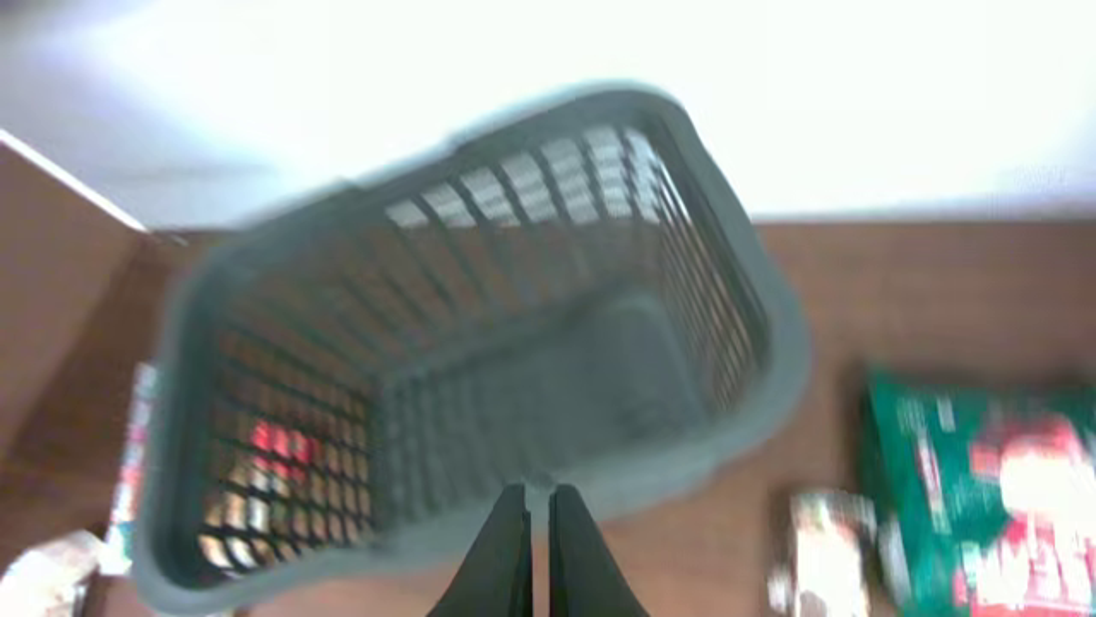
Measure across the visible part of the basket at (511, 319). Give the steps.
Physical size ≈ 42.9 cm
Edges: (146, 480), (757, 242)
Size in the image = √((757 - 146)² + (480 - 242)²) = 656 px
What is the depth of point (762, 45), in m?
0.480
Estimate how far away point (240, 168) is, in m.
0.789
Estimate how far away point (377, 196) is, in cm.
49.9
